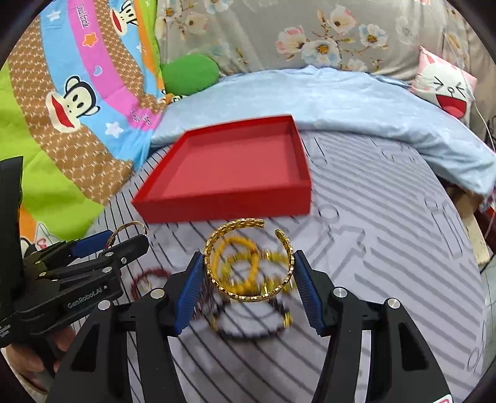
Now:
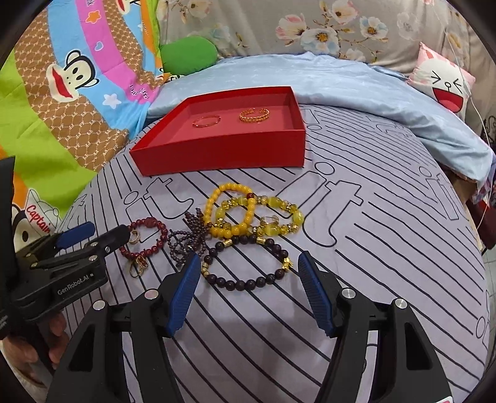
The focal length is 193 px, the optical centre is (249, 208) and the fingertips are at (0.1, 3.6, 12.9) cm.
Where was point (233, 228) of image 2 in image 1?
[238, 285]
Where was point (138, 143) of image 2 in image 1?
[140, 188]
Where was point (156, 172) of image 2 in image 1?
[161, 221]
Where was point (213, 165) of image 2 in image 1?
[219, 216]
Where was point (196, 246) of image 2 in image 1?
[204, 301]
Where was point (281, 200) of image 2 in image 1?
[284, 255]
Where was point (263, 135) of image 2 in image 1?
[270, 191]
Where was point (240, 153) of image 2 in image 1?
[246, 206]
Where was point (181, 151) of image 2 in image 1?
[183, 203]
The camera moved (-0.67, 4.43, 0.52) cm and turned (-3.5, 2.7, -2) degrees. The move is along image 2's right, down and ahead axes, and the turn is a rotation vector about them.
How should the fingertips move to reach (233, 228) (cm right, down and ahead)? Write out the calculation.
Same point in image 1: (238, 285)
Lens distortion: too large to triangulate
Estimated depth ≈ 17.1 cm
Right of the camera = (x − centre x) × depth / focal length = (233 − 249) × 17.1 / 193 = -1.4 cm
Down from the camera = (y − centre y) × depth / focal length = (228 − 208) × 17.1 / 193 = 1.8 cm
Offset = (right, down, depth) − fingertips = (-1.4, 1.8, 17.1) − (0.1, 3.6, 12.9) = (-1.5, -1.8, 4.2) cm
Would the fingertips close on that exact spot? no
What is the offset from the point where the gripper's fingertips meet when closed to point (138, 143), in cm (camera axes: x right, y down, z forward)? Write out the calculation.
Same point in image 1: (140, 188)
Lens distortion: too large to triangulate
Estimated depth ≈ 24.6 cm
Right of the camera ≈ -16.9 cm
Down from the camera ≈ -9.9 cm
Offset = (right, down, depth) − fingertips = (-16.9, -9.9, 24.6) − (0.1, 3.6, 12.9) = (-17.0, -13.5, 11.7) cm
Would the fingertips close on that exact spot? no
